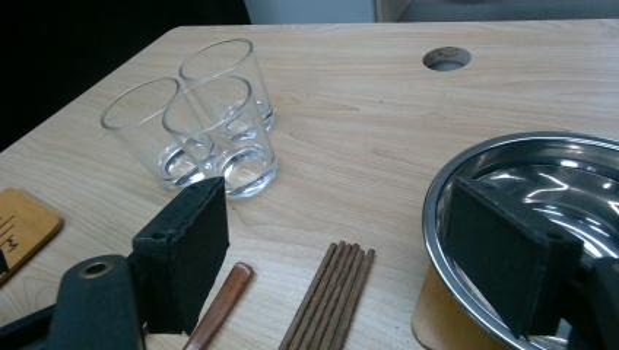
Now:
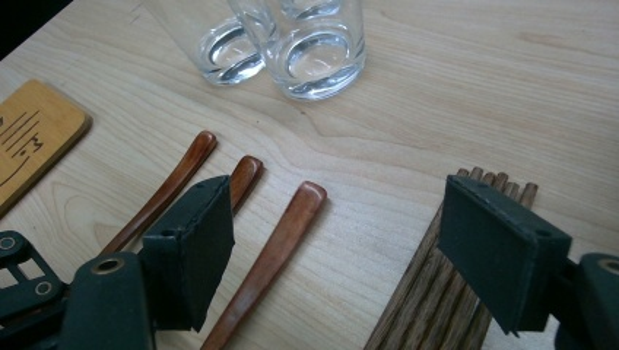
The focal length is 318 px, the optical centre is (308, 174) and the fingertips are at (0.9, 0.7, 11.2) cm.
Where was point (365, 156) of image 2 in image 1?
[274, 238]
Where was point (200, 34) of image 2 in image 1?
[158, 150]
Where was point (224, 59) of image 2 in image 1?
[177, 169]
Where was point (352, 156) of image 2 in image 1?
[266, 239]
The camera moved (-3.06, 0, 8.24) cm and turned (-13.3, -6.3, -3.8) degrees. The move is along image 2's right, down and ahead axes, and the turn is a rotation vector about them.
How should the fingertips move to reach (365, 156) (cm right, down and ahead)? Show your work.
Same point in image 1: (274, 238)
Lens distortion: small
Corrected for the turn = (274, 238) rotated by (13.3, 6.3, 3.8) degrees = (308, 162)
Shift in x = 308 - 365 = -57 px
Pixels from centre = 308 - 308 = 0 px
Depth = (focal length * move right - pixels from centre * move ahead) / shift = (318 * (-3.06) - 0 * 8.24) / (-57) = (-973.08 - 0) / (-57) = -973.08 / (-57) = 17.1 cm
Right of the camera = (x - centre x) * depth / focal length = (365 - 308) * 17.1 / 318 = 3.1 cm
Down from the camera = (y - centre y) * depth / focal length = (156 - 174) * 17.1 / 318 = -1.0 cm
From the fingertips = (right, down, depth) - fingertips = (3.1, -1.0, 17.1) - (0.9, 0.7, 11.2) = (2.2, -1.7, 5.9) cm
Between the fingers? no
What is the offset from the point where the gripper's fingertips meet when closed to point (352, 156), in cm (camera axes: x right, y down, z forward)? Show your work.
Same point in image 1: (266, 239)
Lens distortion: small
Corrected for the turn = (266, 239) rotated by (13.3, 6.3, 3.8) degrees = (300, 162)
Shift in x = 300 - 352 = -52 px
Pixels from centre = 300 - 308 = -8 px
Depth = (focal length * move right - pixels from centre * move ahead) / shift = (318 * (-3.06) - (-8) * 8.24) / (-52) = (-973.08 - (-65.92)) / (-52) = -907.16 / (-52) = 17.4 cm
Right of the camera = (x - centre x) * depth / focal length = (352 - 308) * 17.4 / 318 = 2.4 cm
Down from the camera = (y - centre y) * depth / focal length = (156 - 174) * 17.4 / 318 = -1.0 cm
From the fingertips = (right, down, depth) - fingertips = (2.4, -1.0, 17.4) - (0.9, 0.7, 11.2) = (1.5, -1.7, 6.2) cm
Between the fingers? no
